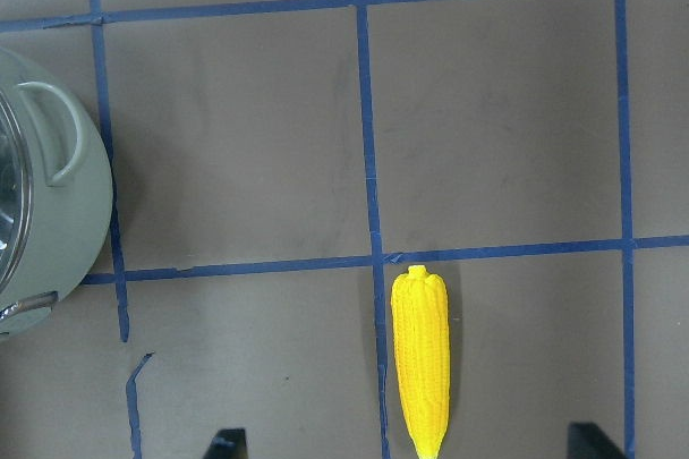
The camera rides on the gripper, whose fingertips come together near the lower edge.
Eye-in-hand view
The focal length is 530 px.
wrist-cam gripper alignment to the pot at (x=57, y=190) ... left by 237 mm and up by 76 mm
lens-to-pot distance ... 381 mm
